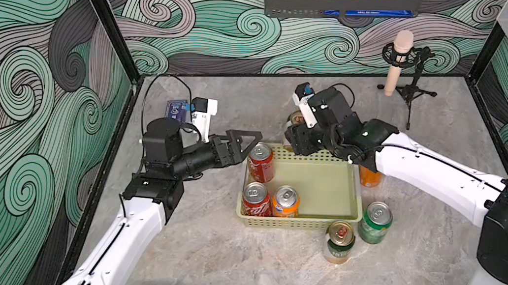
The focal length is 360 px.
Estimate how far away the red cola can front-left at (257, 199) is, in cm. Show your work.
Real size ≈ 8.2 cm
Opposite edges: (257, 181), (257, 217)
Apparent size = 217 - 181 = 36 px
Distance = focal length × real size / apparent size = 360 × 8.2 / 36 = 82.0 cm
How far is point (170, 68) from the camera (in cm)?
126.3
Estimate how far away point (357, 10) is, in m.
0.912
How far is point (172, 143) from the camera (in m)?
0.628
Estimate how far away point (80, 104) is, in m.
0.967
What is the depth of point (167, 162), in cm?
61.8
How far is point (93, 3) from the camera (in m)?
1.024
